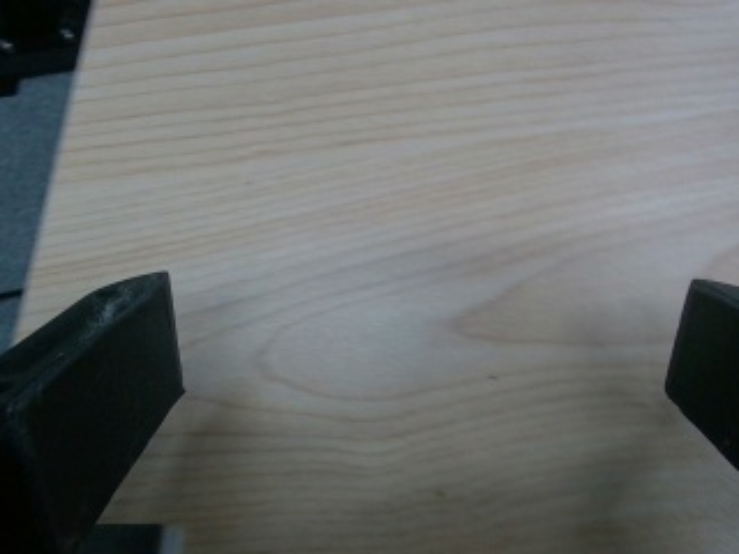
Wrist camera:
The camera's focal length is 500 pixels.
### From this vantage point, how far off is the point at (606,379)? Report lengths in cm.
10.9 centimetres.

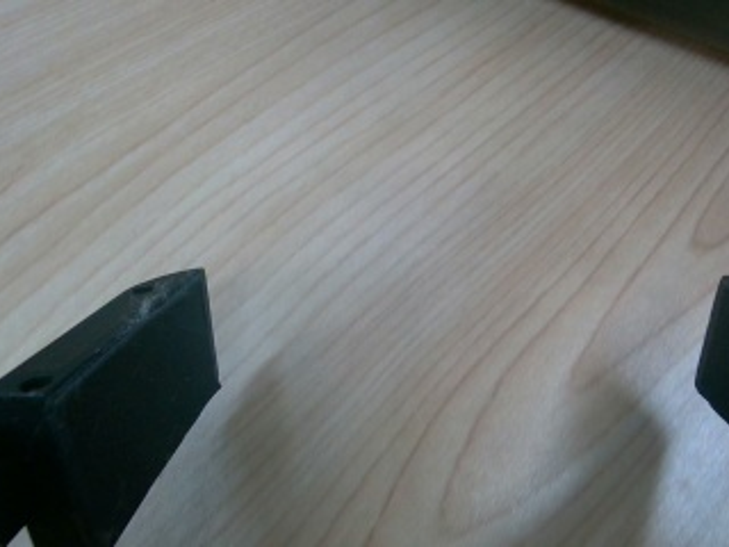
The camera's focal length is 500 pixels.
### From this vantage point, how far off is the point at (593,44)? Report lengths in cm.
14.8 centimetres.

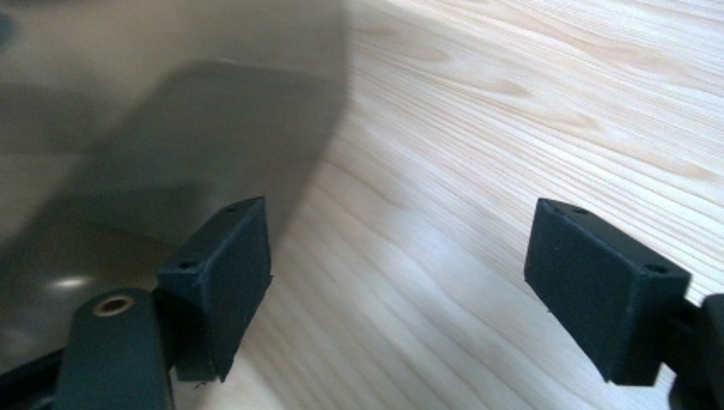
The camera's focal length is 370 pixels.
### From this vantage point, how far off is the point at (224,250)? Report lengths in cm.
7.5 centimetres.

